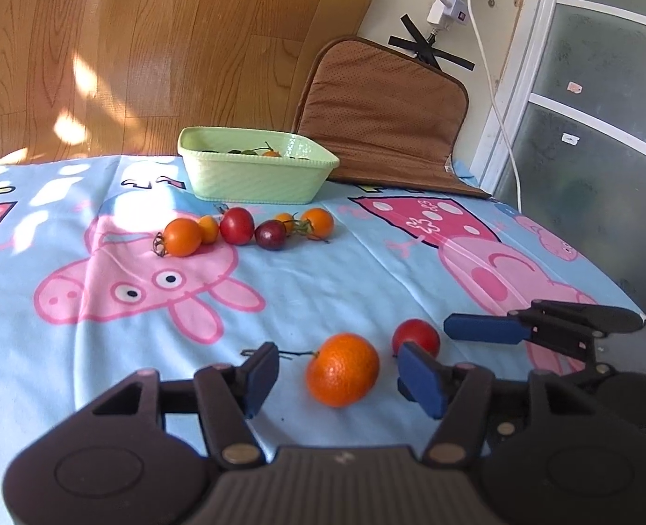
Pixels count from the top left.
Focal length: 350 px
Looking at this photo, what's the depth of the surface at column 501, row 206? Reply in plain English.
The camera sees the surface at column 501, row 206 at a depth of 59.4 cm.
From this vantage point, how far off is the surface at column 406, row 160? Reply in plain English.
The surface at column 406, row 160 sits 66.3 cm from the camera.
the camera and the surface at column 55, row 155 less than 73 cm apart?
yep
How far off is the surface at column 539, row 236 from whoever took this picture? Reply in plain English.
Measured from the camera, the surface at column 539, row 236 is 49.6 cm away.
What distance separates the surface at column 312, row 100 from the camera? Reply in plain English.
Measured from the camera, the surface at column 312, row 100 is 53.9 cm away.
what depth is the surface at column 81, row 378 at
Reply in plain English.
The range from the camera to the surface at column 81, row 378 is 13.9 cm.
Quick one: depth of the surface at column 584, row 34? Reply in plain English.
In this image, the depth of the surface at column 584, row 34 is roughly 47.2 cm.
